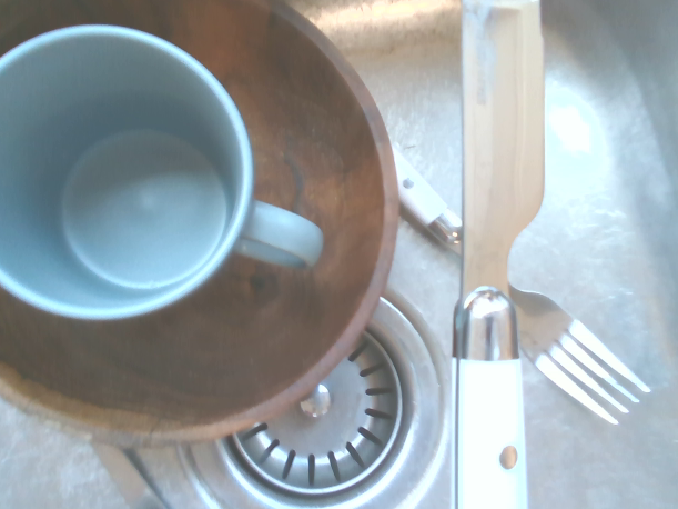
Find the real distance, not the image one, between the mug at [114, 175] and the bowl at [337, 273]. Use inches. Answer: 4.0in
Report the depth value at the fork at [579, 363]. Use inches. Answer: 11.7in
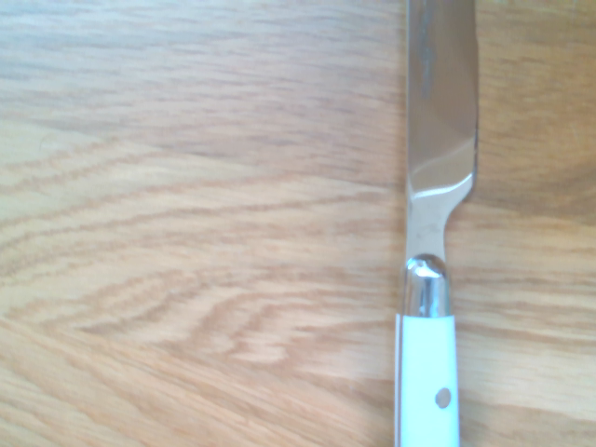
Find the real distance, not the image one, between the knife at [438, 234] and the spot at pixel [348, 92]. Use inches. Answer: 1.6in
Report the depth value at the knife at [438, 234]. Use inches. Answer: 5.3in
